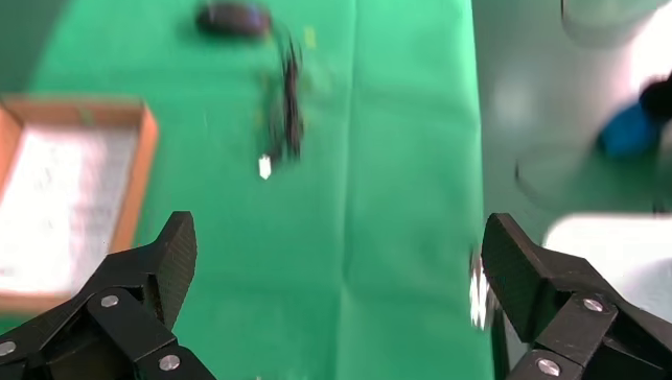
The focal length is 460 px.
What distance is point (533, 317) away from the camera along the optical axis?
0.127m

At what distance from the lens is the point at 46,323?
3.86 inches

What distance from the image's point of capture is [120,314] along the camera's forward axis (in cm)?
9.8

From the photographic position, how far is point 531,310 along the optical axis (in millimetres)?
127

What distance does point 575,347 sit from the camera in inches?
3.62

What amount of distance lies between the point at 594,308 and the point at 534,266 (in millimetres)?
22

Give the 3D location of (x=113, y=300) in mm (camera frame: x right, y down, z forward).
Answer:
(-52, 26, 103)

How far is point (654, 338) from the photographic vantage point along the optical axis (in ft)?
0.323

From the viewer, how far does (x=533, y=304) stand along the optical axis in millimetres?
125

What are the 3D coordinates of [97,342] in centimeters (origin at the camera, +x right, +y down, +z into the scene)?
(-5.4, 3.5, 9.9)

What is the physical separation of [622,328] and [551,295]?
0.054 ft

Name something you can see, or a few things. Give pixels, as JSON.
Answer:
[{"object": "mouse", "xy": [233, 17]}]

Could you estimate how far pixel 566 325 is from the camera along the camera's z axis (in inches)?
3.89

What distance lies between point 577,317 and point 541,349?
0.65 inches
